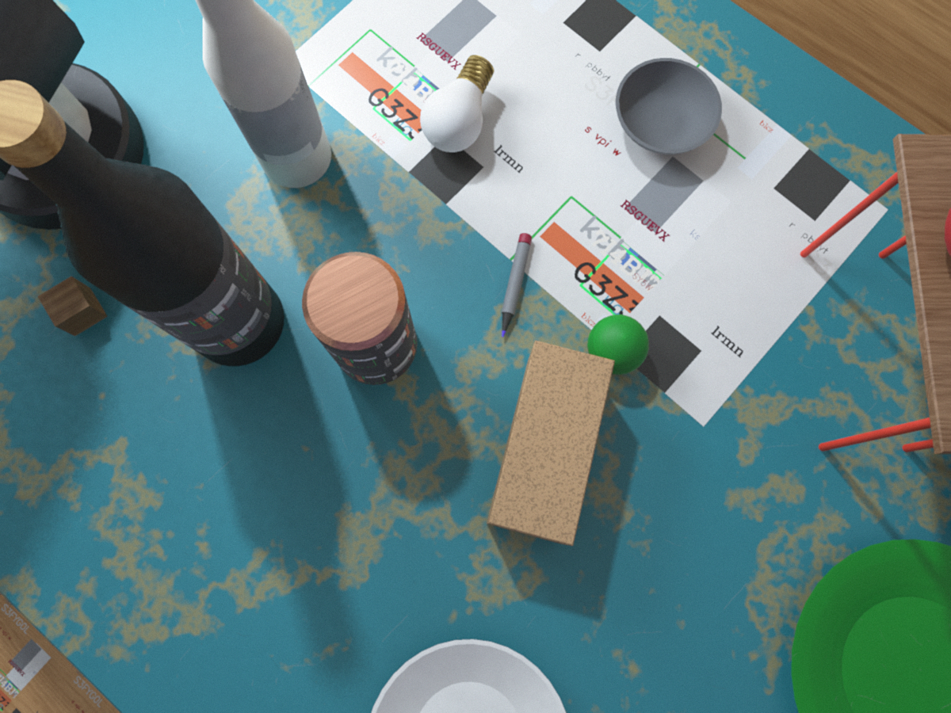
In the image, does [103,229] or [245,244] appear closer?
[103,229]

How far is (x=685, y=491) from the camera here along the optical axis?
1.833 feet

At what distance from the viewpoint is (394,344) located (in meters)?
0.487

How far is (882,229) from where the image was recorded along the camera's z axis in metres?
0.609

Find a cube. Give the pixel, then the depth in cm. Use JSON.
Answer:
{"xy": [72, 306], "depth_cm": 55.7}

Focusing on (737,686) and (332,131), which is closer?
(737,686)

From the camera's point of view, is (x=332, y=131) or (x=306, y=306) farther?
(x=332, y=131)

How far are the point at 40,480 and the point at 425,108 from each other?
0.415m

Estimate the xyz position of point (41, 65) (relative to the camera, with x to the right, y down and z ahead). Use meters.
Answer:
(-0.293, -0.197, 0.493)

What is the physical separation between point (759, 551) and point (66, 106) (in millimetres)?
620

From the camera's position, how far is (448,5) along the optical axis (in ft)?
2.147

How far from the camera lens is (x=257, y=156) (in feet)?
1.897

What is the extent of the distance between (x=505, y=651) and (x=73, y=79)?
1.843ft

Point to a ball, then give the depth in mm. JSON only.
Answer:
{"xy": [619, 342], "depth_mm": 537}

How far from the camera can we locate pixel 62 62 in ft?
1.678

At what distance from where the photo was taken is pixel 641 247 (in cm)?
60.3

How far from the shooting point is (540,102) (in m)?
0.633

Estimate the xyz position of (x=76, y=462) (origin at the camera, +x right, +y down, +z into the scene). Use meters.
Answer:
(-0.306, 0.081, 0.559)

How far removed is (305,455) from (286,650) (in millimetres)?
141
